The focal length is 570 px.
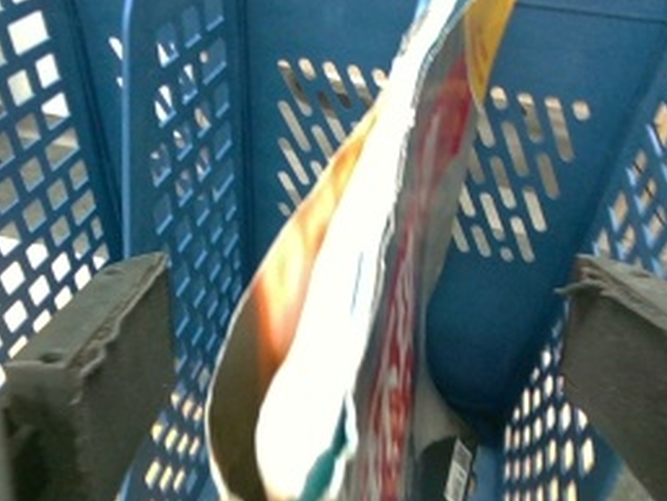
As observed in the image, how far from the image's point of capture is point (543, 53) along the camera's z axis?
21.7 centimetres

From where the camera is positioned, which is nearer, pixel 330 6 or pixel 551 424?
pixel 330 6

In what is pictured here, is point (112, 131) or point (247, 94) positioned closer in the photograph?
point (247, 94)

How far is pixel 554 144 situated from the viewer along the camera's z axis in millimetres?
238

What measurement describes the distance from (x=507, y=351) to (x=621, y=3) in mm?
185

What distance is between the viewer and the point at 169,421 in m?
0.252

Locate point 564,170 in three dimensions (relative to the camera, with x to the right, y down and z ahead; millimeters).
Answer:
(99, -34, 244)

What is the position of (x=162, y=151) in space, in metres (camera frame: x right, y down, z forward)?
(-0.061, -0.035, 0.199)

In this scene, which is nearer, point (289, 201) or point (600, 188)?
point (600, 188)

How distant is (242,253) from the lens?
0.302 meters

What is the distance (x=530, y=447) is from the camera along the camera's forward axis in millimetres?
277

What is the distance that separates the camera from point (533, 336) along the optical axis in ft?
0.997

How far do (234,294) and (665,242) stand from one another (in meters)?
0.206

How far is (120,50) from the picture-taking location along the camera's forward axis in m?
0.259

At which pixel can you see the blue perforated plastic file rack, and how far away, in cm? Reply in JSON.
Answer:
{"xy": [3, 136], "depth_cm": 24.1}

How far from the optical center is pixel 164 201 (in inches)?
8.18

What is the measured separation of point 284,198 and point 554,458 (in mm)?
173

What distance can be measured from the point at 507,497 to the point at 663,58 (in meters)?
0.222
